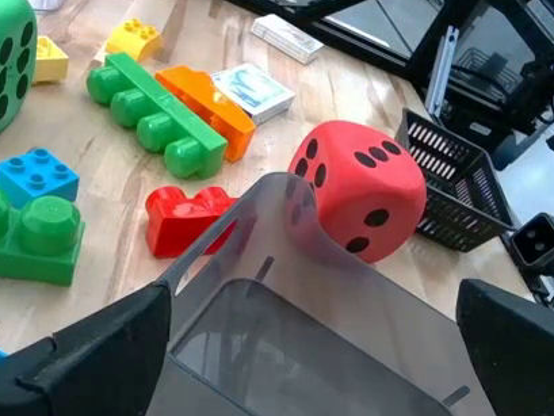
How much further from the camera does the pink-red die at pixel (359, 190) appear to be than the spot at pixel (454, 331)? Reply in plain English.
The distance from the camera to the pink-red die at pixel (359, 190) exceeds that to the spot at pixel (454, 331) by 1.5 inches.
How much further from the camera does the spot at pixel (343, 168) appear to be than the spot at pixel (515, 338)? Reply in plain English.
The distance from the camera to the spot at pixel (343, 168) exceeds that to the spot at pixel (515, 338) by 8.1 inches.
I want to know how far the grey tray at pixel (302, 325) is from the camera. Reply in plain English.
In this image, the depth of the grey tray at pixel (302, 325) is roughly 11.0 inches.
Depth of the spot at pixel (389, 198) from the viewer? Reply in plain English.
Seen from the camera, the spot at pixel (389, 198) lies at a depth of 11.6 inches.
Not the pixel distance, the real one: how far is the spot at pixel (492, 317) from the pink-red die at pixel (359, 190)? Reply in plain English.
Straight-line distance, the spot at pixel (492, 317) to the pink-red die at pixel (359, 190): 7.9 inches.
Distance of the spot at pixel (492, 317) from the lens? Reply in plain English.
The range from the camera to the spot at pixel (492, 317) is 3.6 inches.
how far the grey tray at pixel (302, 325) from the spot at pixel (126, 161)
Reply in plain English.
The spot at pixel (126, 161) lies at a distance from the grey tray at pixel (302, 325) of about 6.8 inches.
